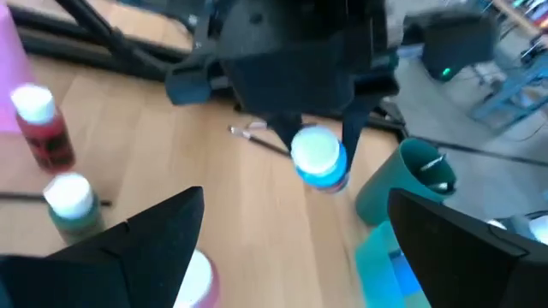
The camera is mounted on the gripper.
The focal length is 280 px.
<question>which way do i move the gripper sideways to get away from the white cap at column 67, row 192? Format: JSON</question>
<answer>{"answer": "right"}</answer>
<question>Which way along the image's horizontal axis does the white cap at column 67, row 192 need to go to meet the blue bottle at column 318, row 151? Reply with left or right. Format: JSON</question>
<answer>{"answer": "right"}</answer>
